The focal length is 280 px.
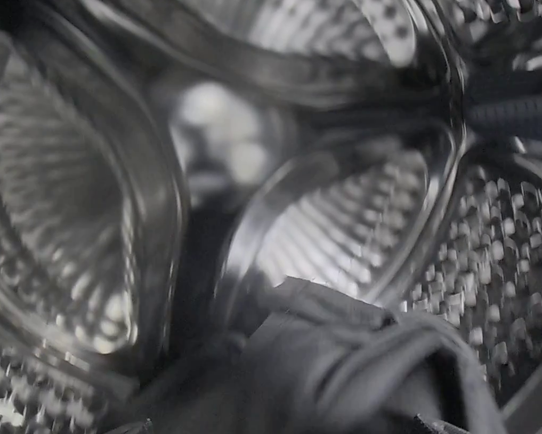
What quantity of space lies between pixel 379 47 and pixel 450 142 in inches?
5.00

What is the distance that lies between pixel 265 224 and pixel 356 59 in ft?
0.527

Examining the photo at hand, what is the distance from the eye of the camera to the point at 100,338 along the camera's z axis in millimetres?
215

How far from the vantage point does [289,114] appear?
197 mm

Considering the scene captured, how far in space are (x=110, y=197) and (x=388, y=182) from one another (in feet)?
0.834

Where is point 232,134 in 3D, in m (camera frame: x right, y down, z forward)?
(-0.026, -0.056, 0.188)

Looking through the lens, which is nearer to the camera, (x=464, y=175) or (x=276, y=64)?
(x=276, y=64)

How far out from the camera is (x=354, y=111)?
0.731 feet

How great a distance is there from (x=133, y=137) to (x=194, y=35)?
0.079 m

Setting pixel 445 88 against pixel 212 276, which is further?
pixel 445 88

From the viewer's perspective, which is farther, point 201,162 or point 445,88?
point 445,88

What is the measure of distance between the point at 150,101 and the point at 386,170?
0.218m

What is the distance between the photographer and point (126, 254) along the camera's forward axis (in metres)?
0.202

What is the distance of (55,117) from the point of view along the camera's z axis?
0.170m

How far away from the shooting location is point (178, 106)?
175mm

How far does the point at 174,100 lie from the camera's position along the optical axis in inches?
6.83

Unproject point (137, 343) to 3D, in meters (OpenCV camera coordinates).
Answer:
(-0.129, 0.114, 0.227)

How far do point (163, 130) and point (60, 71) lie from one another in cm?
9.1

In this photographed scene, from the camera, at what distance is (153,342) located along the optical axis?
22.8 cm

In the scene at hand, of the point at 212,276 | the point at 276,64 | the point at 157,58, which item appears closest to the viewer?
the point at 157,58

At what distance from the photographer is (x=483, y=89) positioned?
22.5 centimetres

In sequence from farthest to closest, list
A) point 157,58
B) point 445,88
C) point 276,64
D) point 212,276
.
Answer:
point 445,88 > point 212,276 > point 276,64 > point 157,58

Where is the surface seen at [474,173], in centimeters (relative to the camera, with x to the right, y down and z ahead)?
(22.2, -5.8, 26.9)
